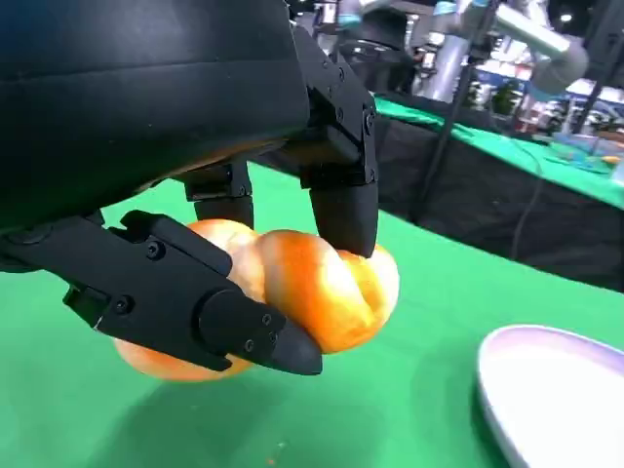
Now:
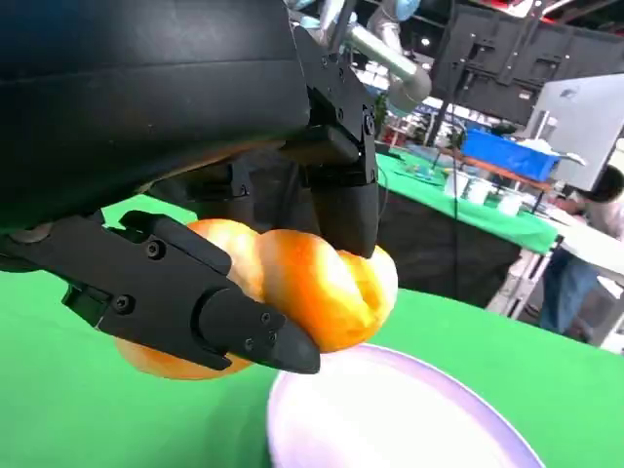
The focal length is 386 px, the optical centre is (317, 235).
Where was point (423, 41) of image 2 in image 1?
[563, 17]
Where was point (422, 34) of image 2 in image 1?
[565, 8]
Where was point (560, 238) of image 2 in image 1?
out of view
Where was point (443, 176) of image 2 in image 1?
[605, 164]
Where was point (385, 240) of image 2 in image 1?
[533, 234]
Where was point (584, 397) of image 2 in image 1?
out of view
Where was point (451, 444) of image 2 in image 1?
out of view
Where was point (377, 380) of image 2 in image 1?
[579, 369]
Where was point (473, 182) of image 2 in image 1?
out of view
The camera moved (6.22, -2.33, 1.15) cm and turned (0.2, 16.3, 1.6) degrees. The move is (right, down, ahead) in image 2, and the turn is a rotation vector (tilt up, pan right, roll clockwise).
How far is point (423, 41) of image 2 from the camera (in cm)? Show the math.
Same point in image 1: (563, 17)
Lens distortion: small
Corrected for the turn = (563, 17) rotated by (-0.2, -16.3, -1.6) degrees = (424, 40)
Shift in x = 424 - 423 = 1 px, too small to triangulate
Estimated depth: about 493.0 cm
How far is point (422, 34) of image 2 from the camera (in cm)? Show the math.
Same point in image 1: (565, 8)
Lens distortion: small
Corrected for the turn = (565, 8) rotated by (-0.2, -16.3, -1.6) degrees = (425, 33)
Shift in x = 425 - 422 = 3 px, too small to triangulate
Estimated depth: about 490.6 cm
